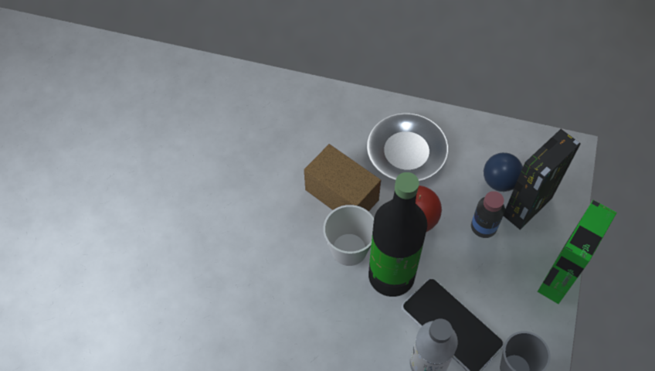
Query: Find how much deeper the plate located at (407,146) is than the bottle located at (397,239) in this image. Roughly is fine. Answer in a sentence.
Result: Compared with the bottle located at (397,239), the plate located at (407,146) is farther from the lens by 0.3 metres.
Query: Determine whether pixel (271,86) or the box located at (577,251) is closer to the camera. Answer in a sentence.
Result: Pixel (271,86) and the box located at (577,251) differ in depth, and the closer of them is the box located at (577,251).
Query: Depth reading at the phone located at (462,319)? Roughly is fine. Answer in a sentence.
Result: From the look of it, the phone located at (462,319) is 1.2 metres from the camera.
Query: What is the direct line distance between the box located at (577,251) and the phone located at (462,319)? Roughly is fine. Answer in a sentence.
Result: The box located at (577,251) and the phone located at (462,319) sit about 0.2 metres from each other.
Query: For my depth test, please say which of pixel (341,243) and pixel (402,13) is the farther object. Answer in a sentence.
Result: For pixel (341,243) versus pixel (402,13), the deeper object is pixel (402,13).
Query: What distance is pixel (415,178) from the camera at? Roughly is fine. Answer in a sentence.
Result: Relative to the camera, pixel (415,178) sits at a depth of 1.0 metres.
